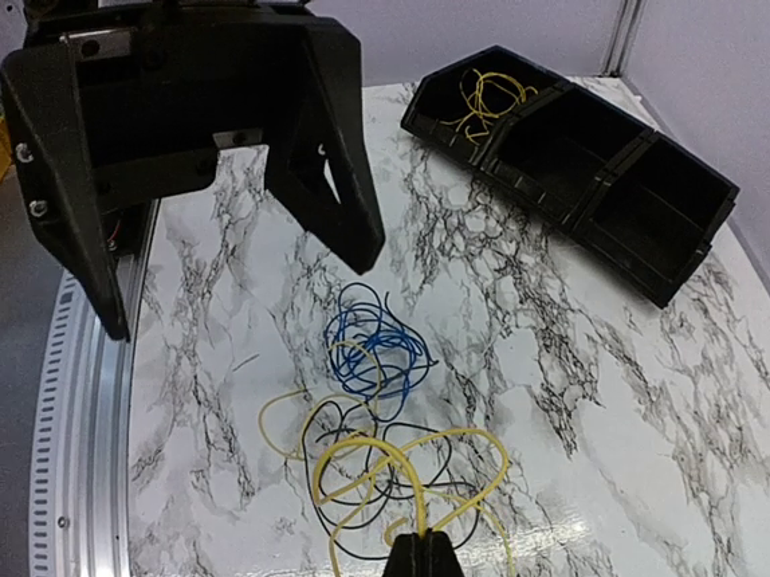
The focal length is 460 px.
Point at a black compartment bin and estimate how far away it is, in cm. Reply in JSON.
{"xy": [653, 215], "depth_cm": 49.7}
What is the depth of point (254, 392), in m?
0.38
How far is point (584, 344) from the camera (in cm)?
41.1
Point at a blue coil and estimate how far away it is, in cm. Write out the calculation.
Pixel: (365, 322)
Edge pixels: (341, 385), (398, 319)
Apparent size = √((398 - 341)² + (385 - 319)²) = 87 px
Real size ≈ 8.0 cm
Depth = focal length · real size / apparent size = 460 · 8.0 / 87 = 42.3 cm
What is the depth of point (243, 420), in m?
0.37
